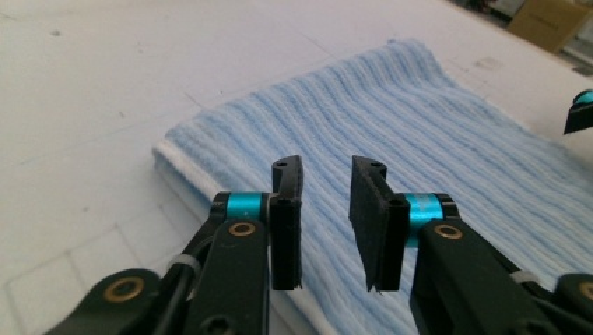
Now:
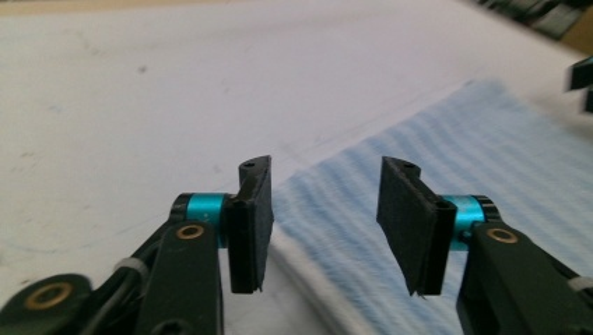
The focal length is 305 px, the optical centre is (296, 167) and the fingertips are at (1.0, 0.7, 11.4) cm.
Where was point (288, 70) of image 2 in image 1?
[205, 34]
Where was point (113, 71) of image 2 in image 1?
[24, 35]
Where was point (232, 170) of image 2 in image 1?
[135, 116]
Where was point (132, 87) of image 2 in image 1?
[43, 48]
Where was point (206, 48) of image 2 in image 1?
[124, 15]
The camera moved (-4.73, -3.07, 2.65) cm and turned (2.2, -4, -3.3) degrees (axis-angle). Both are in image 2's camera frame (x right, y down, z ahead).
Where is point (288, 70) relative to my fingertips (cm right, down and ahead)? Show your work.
In image 1: (205, 34)
Lens distortion: small
Without the rotation = (205, 34) rotated by (-2.2, 4, 3.3) degrees = (236, 46)
Shift in x = 236 - 288 = -52 px
Pixels from centre = 236 - 296 = -60 px
Depth = (focal length * move right - pixels from centre * move ahead) / shift = (305 * (-4.73) - (-60) * 2.65) / (-52) = (-1442.65 - (-159)) / (-52) = -1283.65 / (-52) = 24.7 cm
Right of the camera = (x - centre x) * depth / focal length = (288 - 296) * 24.7 / 305 = -0.6 cm
Down from the camera = (y - centre y) * depth / focal length = (70 - 167) * 24.7 / 305 = -7.9 cm
From the fingertips = (right, down, depth) - fingertips = (-0.6, -7.9, 24.7) - (1.0, 0.7, 11.4) = (-1.6, -8.6, 13.3) cm
Is that point where the fingertips would close? no
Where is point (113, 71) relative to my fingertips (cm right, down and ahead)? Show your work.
In image 1: (24, 35)
Lens distortion: small
Without the rotation = (24, 35) rotated by (-2.2, 4, 3.3) degrees = (71, 42)
Shift in x = 71 - 113 = -42 px
Pixels from centre = 71 - 296 = -225 px
Depth = (focal length * move right - pixels from centre * move ahead) / shift = (305 * (-4.73) - (-225) * 2.65) / (-42) = (-1442.65 - (-596.25)) / (-42) = -846.4 / (-42) = 20.2 cm
Right of the camera ~ -12.3 cm
Down from the camera ~ -6.4 cm
From the fingertips = (right, down, depth) - fingertips = (-12.3, -6.4, 20.2) - (1.0, 0.7, 11.4) = (-13.3, -7.1, 8.8) cm
Is that point where the fingertips would close? no
